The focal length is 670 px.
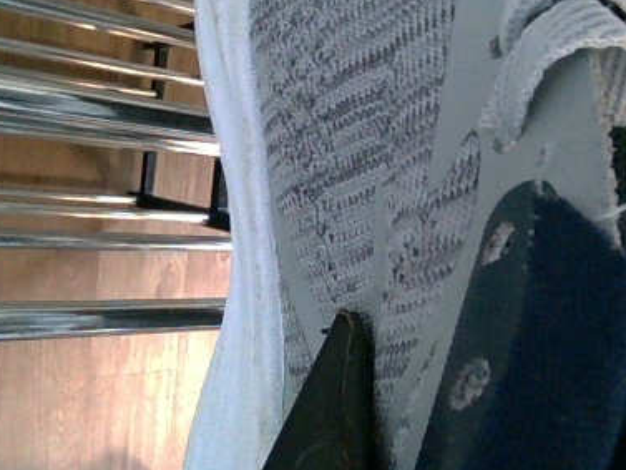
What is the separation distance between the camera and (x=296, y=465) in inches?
2.65

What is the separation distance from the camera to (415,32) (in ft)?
0.295

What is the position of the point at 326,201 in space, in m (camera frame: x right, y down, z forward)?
(0.002, -0.005, 0.102)

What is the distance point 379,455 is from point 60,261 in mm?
701

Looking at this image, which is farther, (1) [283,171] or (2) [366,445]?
(1) [283,171]

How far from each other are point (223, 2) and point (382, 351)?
79 mm

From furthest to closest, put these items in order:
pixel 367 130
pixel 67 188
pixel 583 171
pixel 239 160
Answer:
pixel 67 188 > pixel 239 160 > pixel 367 130 > pixel 583 171

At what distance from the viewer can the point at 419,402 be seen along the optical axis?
0.072m

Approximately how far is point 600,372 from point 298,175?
0.195ft

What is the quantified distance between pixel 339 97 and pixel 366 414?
0.161 feet

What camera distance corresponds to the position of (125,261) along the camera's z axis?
759 mm

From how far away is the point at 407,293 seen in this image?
0.265 feet

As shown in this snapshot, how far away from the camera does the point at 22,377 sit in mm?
700

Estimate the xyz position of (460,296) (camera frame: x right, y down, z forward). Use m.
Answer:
(0.016, 0.007, 0.072)

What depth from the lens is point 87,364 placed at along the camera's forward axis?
74.3 centimetres

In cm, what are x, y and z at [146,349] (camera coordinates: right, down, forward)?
(-19.5, 13.4, 78.7)

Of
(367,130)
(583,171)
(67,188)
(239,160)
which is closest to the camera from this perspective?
(583,171)

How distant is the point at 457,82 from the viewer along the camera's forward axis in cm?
8.1

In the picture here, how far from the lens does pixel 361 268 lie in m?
0.092

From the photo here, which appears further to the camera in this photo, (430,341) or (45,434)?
(45,434)

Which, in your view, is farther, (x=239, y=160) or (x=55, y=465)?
(x=55, y=465)

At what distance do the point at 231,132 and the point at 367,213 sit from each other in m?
0.041
